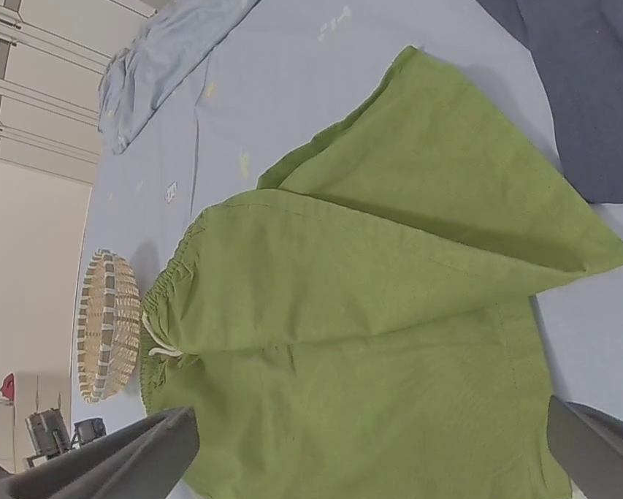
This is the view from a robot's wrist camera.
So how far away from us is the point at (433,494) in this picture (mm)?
About 210 mm
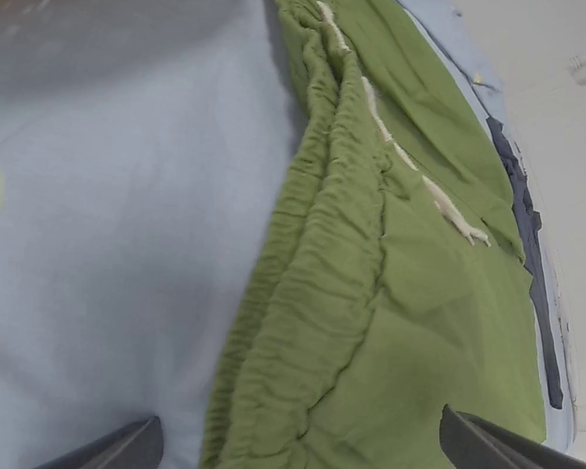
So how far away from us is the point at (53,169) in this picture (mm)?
About 73 mm
